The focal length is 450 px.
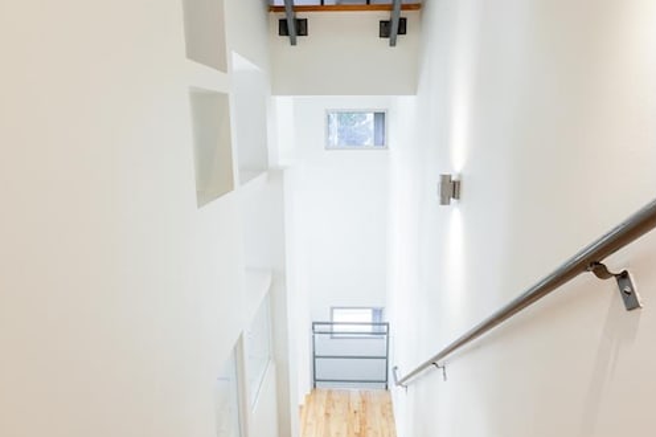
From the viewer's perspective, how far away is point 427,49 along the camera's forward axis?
10.1 ft

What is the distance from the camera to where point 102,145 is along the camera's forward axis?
1.11 metres

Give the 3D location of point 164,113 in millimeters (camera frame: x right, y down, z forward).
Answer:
(-537, -348, 1481)

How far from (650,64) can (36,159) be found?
3.90 feet

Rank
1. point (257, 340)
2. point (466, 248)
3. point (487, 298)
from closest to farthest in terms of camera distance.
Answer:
point (487, 298)
point (466, 248)
point (257, 340)

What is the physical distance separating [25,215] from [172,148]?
0.73 m

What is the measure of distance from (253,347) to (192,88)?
2382 millimetres

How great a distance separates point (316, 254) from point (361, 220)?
0.93m

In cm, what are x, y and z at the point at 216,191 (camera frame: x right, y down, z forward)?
(-60, -15, 243)

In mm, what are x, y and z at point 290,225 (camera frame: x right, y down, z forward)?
(-350, 64, 4219)

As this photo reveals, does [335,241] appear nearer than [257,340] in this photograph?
No

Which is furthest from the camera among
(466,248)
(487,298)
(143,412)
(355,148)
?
(355,148)

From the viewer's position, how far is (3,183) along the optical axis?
0.81 metres

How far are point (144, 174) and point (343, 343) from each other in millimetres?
6492

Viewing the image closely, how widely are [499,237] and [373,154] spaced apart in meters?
5.13

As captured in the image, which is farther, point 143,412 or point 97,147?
point 143,412

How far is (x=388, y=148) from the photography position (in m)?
6.59

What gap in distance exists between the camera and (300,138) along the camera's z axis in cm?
670

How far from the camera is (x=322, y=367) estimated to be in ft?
24.2

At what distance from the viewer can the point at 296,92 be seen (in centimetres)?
362

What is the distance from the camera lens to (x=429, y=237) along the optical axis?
3.22 m

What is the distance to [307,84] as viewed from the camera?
3.60 meters
